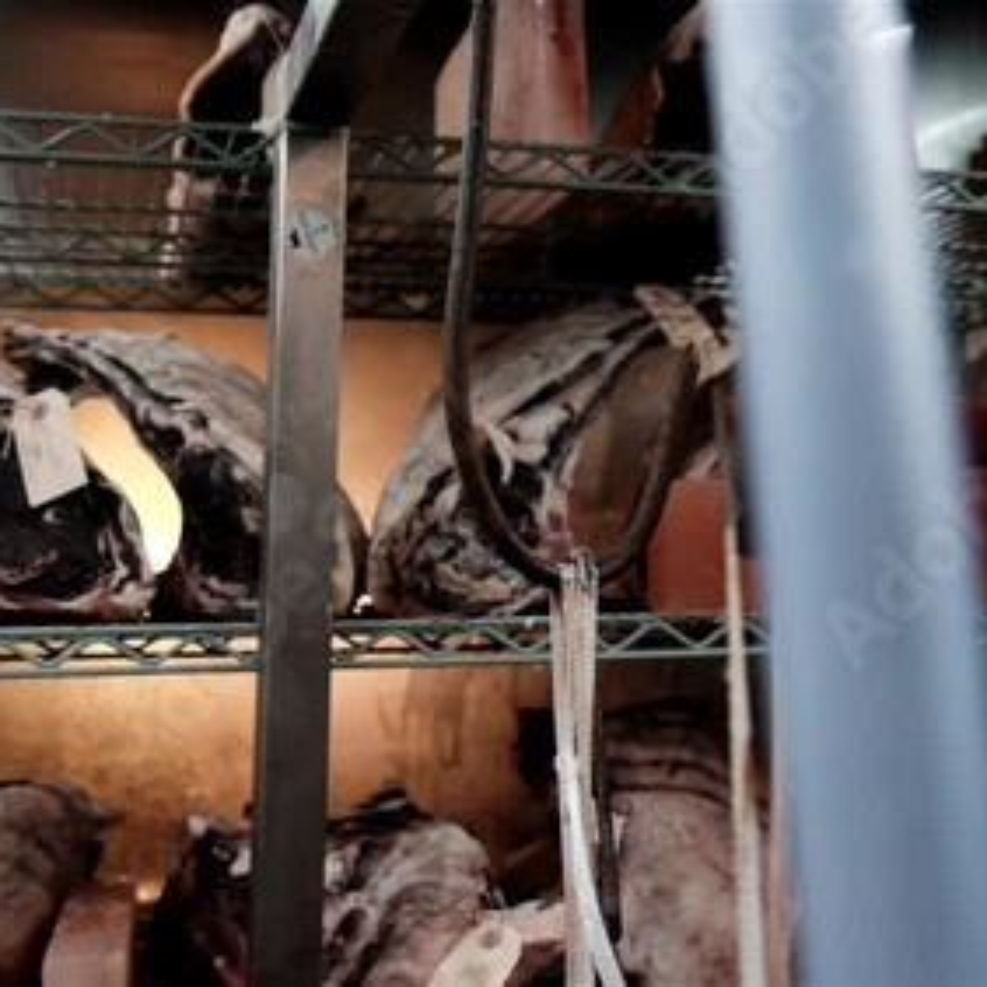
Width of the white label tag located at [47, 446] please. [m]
around 0.041 meters
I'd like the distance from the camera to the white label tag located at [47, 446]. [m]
around 1.064 meters
